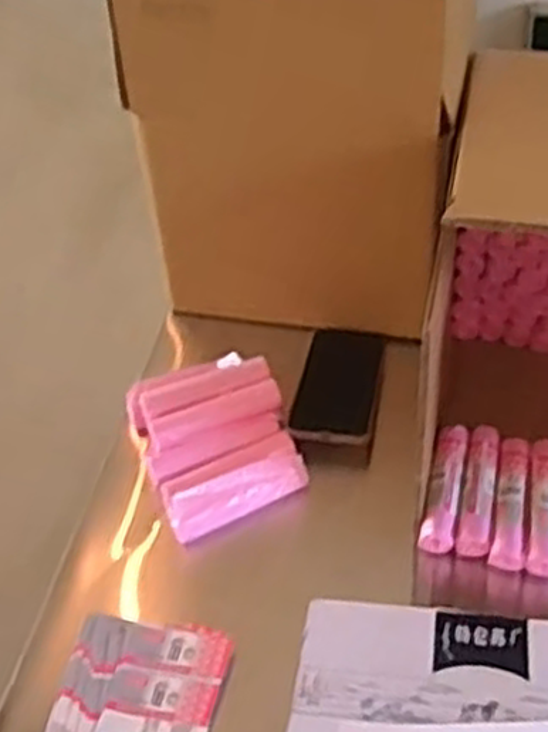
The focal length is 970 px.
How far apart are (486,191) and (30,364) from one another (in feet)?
3.87

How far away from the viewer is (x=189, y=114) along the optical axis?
90.4 cm

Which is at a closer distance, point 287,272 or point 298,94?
point 298,94

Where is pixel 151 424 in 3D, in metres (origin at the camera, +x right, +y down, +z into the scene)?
(-0.113, 0.052, 0.923)

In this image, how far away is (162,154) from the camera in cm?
93.9

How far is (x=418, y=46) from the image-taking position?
2.582ft

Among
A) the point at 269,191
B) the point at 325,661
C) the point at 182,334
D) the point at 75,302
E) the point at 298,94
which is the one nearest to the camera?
the point at 325,661

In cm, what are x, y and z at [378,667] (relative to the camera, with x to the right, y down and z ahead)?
(8.3, 23.1, 77.0)

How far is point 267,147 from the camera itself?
0.91m

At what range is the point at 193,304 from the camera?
106.3 cm

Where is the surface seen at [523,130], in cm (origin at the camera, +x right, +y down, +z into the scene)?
(22.0, -20.8, 82.6)

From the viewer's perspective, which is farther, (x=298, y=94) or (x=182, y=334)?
(x=182, y=334)

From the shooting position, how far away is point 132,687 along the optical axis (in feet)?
2.52

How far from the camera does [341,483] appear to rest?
944mm

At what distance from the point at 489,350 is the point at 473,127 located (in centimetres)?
29.2

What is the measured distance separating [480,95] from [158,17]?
0.30m

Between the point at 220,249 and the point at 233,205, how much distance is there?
5.8cm

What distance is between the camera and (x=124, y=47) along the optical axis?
85.3 centimetres

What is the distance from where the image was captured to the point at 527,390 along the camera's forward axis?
3.308 feet

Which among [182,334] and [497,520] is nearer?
[497,520]

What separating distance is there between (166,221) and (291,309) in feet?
0.52

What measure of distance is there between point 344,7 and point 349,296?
0.30 meters

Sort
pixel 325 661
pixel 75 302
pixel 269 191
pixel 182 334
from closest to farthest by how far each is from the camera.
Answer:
pixel 325 661 → pixel 269 191 → pixel 182 334 → pixel 75 302
